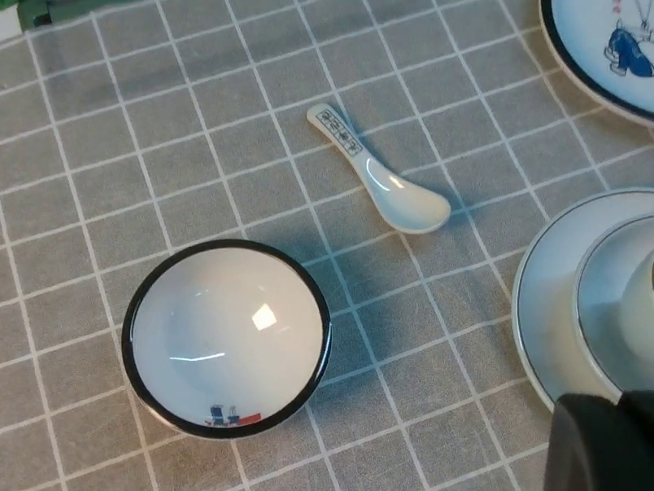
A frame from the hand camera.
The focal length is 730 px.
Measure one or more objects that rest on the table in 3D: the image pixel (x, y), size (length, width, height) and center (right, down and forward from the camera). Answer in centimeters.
white bowl: [226, 339]; [10.8, 10.7, 5.2]; [-5.5, 5.9, 41.9] cm
white ceramic spoon: [407, 207]; [12.1, 3.2, 1.9]; [2.8, -4.9, 48.7] cm

